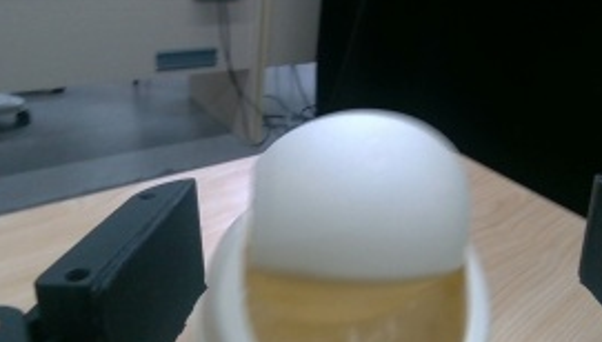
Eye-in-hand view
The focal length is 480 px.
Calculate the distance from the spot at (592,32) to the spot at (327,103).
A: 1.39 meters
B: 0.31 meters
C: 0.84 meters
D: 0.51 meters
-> C
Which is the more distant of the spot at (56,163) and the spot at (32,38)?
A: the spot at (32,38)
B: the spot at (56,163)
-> B
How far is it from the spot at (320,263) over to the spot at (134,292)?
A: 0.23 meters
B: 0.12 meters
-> B
